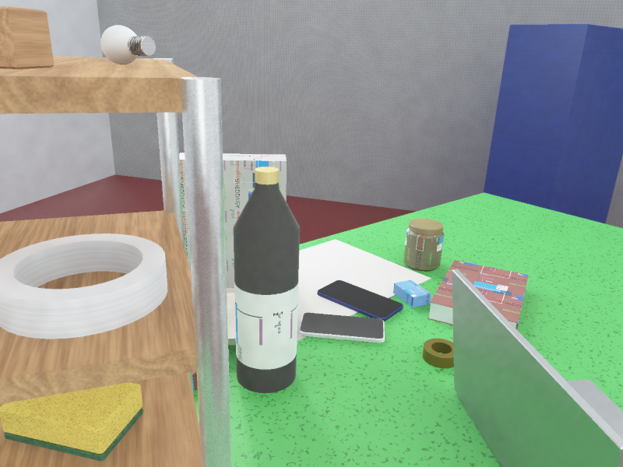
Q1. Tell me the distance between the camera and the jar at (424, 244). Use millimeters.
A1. 1088

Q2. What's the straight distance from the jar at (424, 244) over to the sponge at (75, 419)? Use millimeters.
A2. 830

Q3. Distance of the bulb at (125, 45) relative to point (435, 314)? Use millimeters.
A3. 737

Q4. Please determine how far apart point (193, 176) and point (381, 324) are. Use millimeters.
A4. 684

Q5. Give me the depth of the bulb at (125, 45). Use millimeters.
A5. 312

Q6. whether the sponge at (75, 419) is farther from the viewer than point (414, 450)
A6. No

